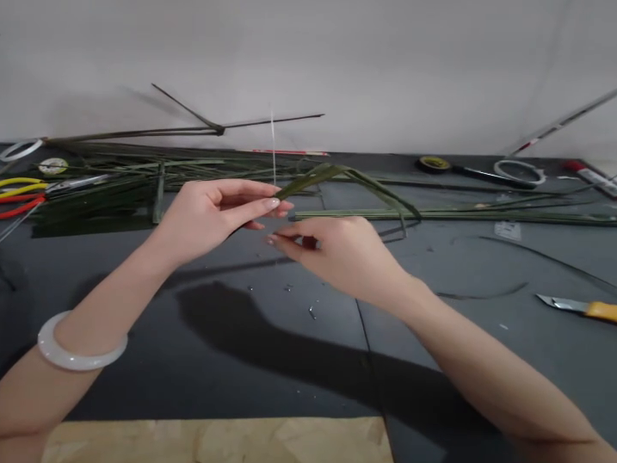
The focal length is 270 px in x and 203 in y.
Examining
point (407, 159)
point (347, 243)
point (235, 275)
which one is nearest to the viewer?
point (347, 243)

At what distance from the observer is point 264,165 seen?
50.0 cm

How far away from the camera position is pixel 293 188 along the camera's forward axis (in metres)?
0.222

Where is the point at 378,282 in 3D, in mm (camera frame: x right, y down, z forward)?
(47, 48, 223)

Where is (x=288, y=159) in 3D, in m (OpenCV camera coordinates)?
(-0.041, -0.192, 0.551)

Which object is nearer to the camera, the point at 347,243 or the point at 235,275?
the point at 347,243

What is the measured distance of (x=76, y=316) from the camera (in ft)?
0.558

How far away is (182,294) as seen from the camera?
1.064 ft

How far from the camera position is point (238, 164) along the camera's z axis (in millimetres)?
488

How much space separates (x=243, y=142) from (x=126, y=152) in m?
0.235

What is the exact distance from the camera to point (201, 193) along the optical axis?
0.626ft

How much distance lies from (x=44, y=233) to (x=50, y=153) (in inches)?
10.10

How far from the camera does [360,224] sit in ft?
0.740

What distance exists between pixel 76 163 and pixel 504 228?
0.769m

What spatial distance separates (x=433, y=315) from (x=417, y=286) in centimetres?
2.8

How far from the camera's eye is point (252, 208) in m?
0.209

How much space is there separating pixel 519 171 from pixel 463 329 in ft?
2.006

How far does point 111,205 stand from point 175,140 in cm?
22.3

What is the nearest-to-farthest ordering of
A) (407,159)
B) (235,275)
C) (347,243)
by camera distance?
(347,243) → (235,275) → (407,159)

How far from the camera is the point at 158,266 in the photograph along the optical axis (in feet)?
0.582

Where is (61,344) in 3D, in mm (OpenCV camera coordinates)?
(-178, 112, 167)
